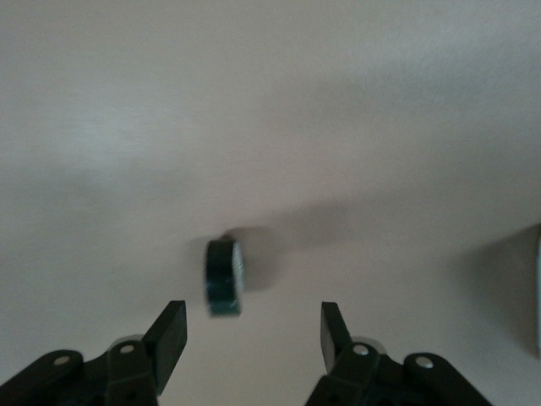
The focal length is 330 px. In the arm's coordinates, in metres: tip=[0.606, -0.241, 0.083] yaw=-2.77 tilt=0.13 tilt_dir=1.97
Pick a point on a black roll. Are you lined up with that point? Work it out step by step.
Black roll: pixel (224, 277)
Spot straight below the gripper: (258, 265)
Offset right in the picture ≈ -0.019 m
Offset up in the picture ≈ 0.011 m, after correcting for the viewing angle (in raw pixels, the point is below the landing spot)
Picture right, in the arm's axes = (cos(yaw), sin(yaw)) = (cos(-2.77), sin(-2.77)) = (-0.932, -0.363)
Picture up, in the arm's axes = (-sin(yaw), cos(yaw)) = (0.363, -0.932)
Move = offset right × picture right + offset up × picture up = -0.019 × (-0.932, -0.363) + 0.011 × (0.363, -0.932) = (0.022, -0.003) m
Goal = tip + move = (0.606, -0.241) + (0.022, -0.003) = (0.628, -0.244) m
Distance to move = √(0.022² + (-0.003)²) = 0.022 m
Lined up (within 0.02 m)? 0.022 ≥ 0.02, so no
